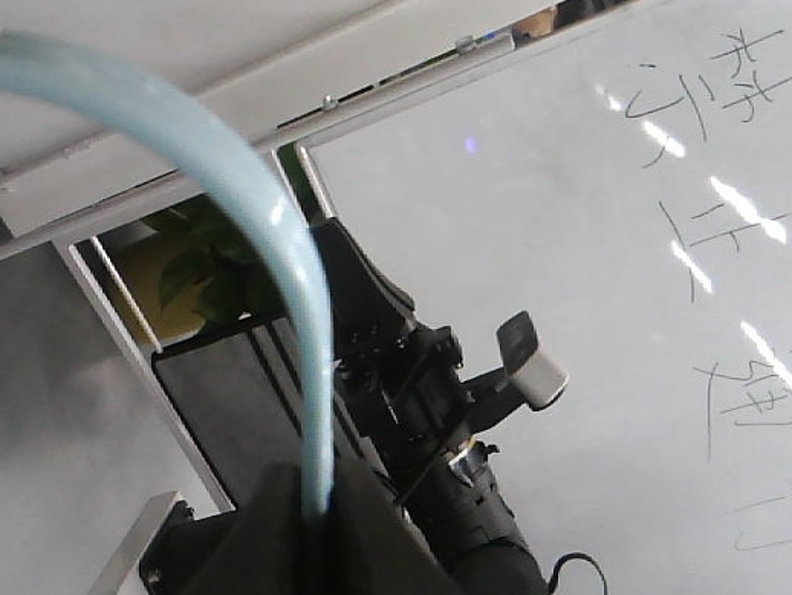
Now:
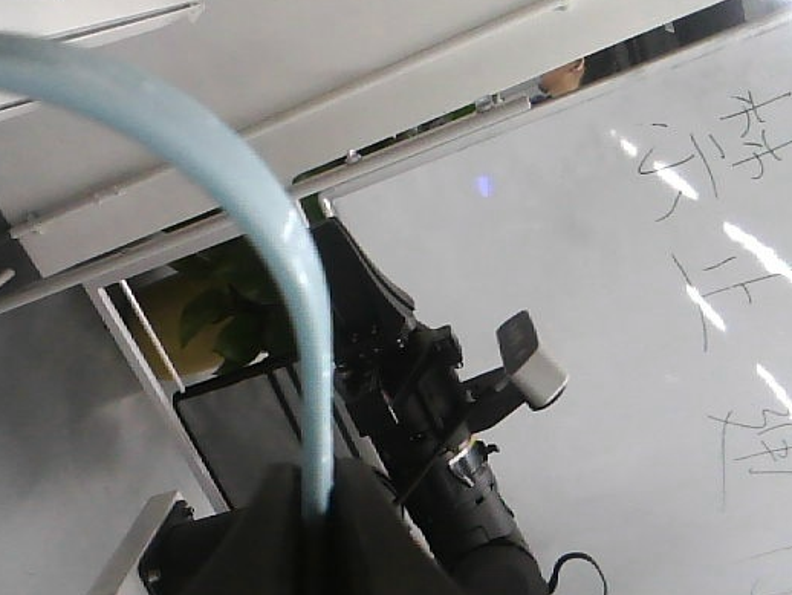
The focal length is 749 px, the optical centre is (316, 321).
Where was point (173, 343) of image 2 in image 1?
[152, 305]
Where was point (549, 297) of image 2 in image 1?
[534, 248]
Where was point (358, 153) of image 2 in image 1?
[336, 101]
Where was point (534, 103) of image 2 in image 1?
[518, 43]
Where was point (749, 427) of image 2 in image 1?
[735, 379]
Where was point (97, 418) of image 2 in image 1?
[75, 384]
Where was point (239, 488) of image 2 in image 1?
[224, 455]
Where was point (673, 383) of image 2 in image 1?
[660, 334]
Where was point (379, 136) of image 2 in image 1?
[360, 85]
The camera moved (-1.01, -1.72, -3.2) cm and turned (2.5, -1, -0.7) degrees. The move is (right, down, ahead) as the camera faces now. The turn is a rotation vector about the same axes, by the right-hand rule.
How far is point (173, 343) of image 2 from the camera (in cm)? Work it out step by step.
Match in image 1: (152, 305)
Lens distortion: small
Corrected for the turn = (152, 305) rotated by (-2.5, 1, 0.7) degrees = (166, 336)
Shift in x = 166 - 173 = -7 px, too small to triangulate
Depth by eye ≈ 183.4 cm
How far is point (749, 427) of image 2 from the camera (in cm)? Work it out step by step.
Match in image 1: (735, 379)
Lens distortion: small
Corrected for the turn = (735, 379) rotated by (-2.5, 1, 0.7) degrees = (753, 418)
Shift in y = 418 - 427 = -9 px, too small to triangulate
Depth by eye ≈ 115.5 cm
